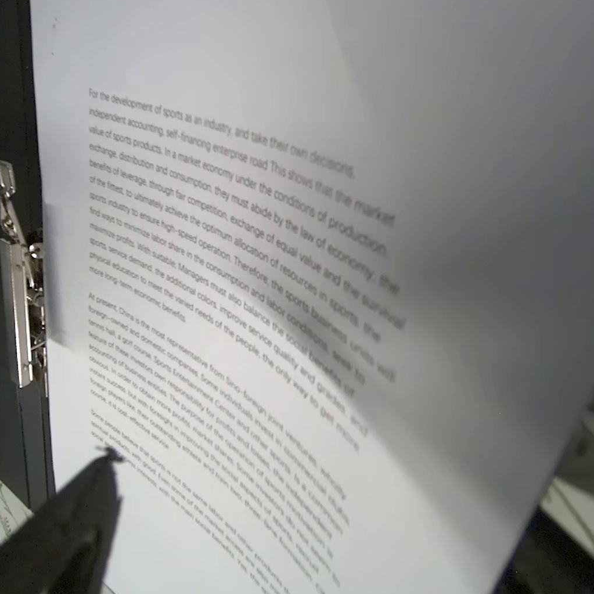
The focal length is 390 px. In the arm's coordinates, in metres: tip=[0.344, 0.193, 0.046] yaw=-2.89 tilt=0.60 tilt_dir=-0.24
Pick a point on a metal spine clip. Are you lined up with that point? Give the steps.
Metal spine clip: pixel (19, 255)
Going straight down, the gripper lands at: (343, 410)
Gap right in the picture ≈ -0.145 m
Gap up in the picture ≈ 0.036 m
Picture right, in the arm's axes = (cos(yaw), sin(yaw)) = (cos(-2.89), sin(-2.89)) = (-0.969, -0.249)
Picture up, in the arm's axes = (-sin(yaw), cos(yaw)) = (0.249, -0.969)
Move = gap right * picture right + gap up * picture up = -0.145 * (-0.969, -0.249) + 0.036 * (0.249, -0.969) = (0.149, 0.001) m
Goal = tip + move = (0.344, 0.193) + (0.149, 0.001) = (0.493, 0.194) m
Length of the move = sqrt(0.149^2 + 0.001^2) = 0.149 m
Lined up (within 0.02 m)? 0.149 >= 0.02, so no
